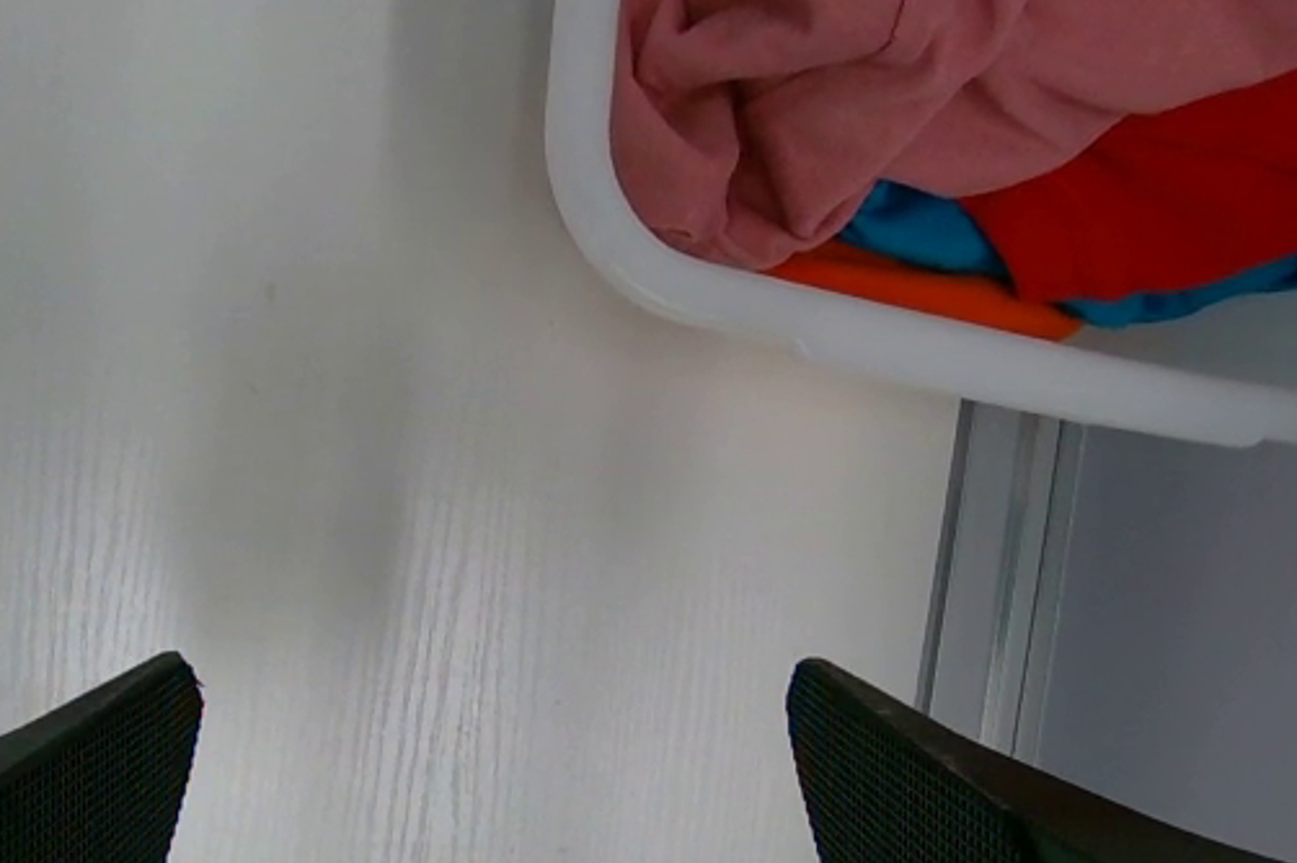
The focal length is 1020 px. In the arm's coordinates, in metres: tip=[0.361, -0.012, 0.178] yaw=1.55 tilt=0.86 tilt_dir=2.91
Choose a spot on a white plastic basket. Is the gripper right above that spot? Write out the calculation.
White plastic basket: pixel (1187, 386)
Going straight down, the gripper lands at: (369, 591)
Gap right in the image ≈ 0.194 m
Gap up in the image ≈ 0.058 m
Image right, in the arm's axes = (cos(yaw), sin(yaw)) = (cos(1.55), sin(1.55)) = (0.021, 1.000)
Image up, in the arm's axes = (-sin(yaw), cos(yaw)) = (-1.000, 0.021)
Move = gap right × image right + gap up × image up = 0.194 × (0.021, 1.000) + 0.058 × (-1.000, 0.021) = (-0.054, 0.195) m
Target = tip + move = (0.361, -0.012) + (-0.054, 0.195) = (0.307, 0.183) m
Length of the move = √((-0.054)² + 0.195²) = 0.202 m
Lined up (within 0.02 m)? 0.202 ≥ 0.02, so no
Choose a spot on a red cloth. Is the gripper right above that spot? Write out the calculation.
Red cloth: pixel (1200, 192)
Going straight down, the gripper lands at: (369, 591)
Gap right in the image ≈ 0.197 m
Gap up in the image ≈ 0.106 m
Image right, in the arm's axes = (cos(yaw), sin(yaw)) = (cos(1.55), sin(1.55)) = (0.021, 1.000)
Image up, in the arm's axes = (-sin(yaw), cos(yaw)) = (-1.000, 0.021)
Move = gap right × image right + gap up × image up = 0.197 × (0.021, 1.000) + 0.106 × (-1.000, 0.021) = (-0.102, 0.199) m
Target = tip + move = (0.361, -0.012) + (-0.102, 0.199) = (0.259, 0.187) m
Length of the move = √((-0.102)² + 0.199²) = 0.224 m
Lined up (within 0.02 m)? 0.224 ≥ 0.02, so no
